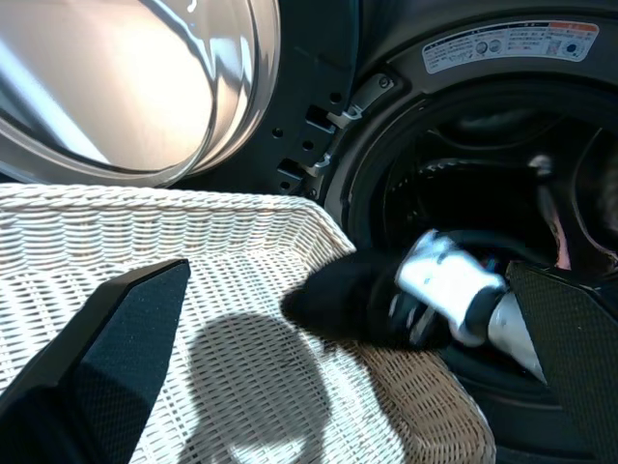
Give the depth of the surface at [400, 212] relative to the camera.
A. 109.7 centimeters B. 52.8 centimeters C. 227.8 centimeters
B.
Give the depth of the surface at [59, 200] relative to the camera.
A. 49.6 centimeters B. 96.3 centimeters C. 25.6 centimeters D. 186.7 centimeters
C.
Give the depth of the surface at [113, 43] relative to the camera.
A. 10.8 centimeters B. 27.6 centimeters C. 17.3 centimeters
B.
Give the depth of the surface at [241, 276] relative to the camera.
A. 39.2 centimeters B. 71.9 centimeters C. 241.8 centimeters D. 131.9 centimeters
A.
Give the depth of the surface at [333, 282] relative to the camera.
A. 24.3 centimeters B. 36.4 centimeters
B.
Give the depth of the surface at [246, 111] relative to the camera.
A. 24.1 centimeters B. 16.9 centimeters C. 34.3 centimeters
C.
